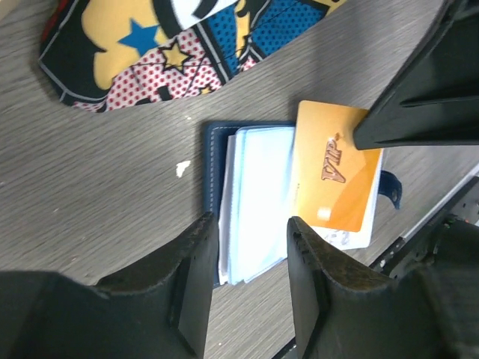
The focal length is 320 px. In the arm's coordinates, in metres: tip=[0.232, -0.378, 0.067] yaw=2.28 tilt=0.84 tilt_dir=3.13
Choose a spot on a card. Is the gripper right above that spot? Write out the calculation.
Card: pixel (334, 170)
Going straight down, the gripper lands at: (204, 194)
Offset right in the picture ≈ 0.080 m
Offset up in the picture ≈ 0.008 m
Picture right, in the arm's axes = (cos(yaw), sin(yaw)) = (cos(2.28), sin(2.28)) = (-0.651, 0.759)
Picture up, in the arm's axes = (-sin(yaw), cos(yaw)) = (-0.759, -0.651)
Move = offset right * picture right + offset up * picture up = 0.080 * (-0.651, 0.759) + 0.008 * (-0.759, -0.651) = (-0.058, 0.056) m
Target = tip + move = (0.232, -0.378) + (-0.058, 0.056) = (0.174, -0.322) m
Length of the move = sqrt((-0.058)^2 + 0.056^2) = 0.081 m
Lined up (within 0.02 m)? 0.081 >= 0.02, so no
